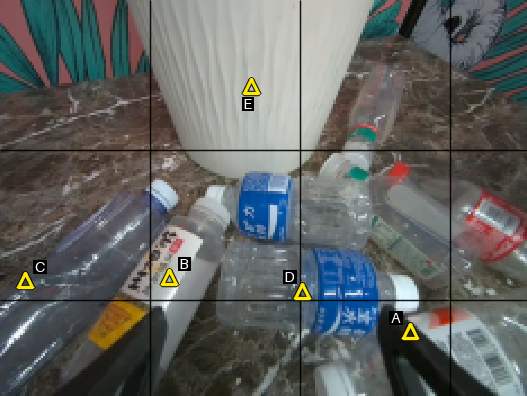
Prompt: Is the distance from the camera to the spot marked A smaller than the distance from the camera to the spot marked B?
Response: yes

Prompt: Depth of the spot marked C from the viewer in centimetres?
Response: approximately 16.7 cm

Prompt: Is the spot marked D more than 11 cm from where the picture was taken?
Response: yes

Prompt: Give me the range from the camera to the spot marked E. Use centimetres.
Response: approximately 18.7 cm

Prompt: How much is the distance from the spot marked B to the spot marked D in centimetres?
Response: approximately 9.7 cm

